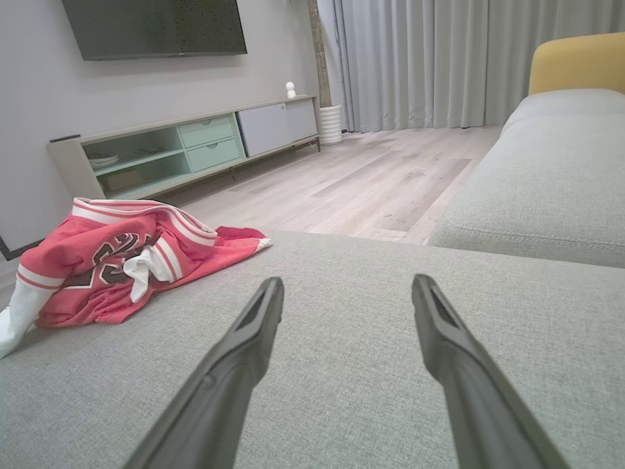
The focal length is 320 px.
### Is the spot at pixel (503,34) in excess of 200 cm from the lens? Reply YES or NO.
YES

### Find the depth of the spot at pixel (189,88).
Approximately 245.9 cm.

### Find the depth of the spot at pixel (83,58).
Close to 190.1 cm.

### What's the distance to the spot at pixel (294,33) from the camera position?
It's about 318.5 cm away.

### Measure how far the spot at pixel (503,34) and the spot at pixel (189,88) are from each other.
Roughly 273.8 cm.

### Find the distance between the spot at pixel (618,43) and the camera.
About 180.2 cm.

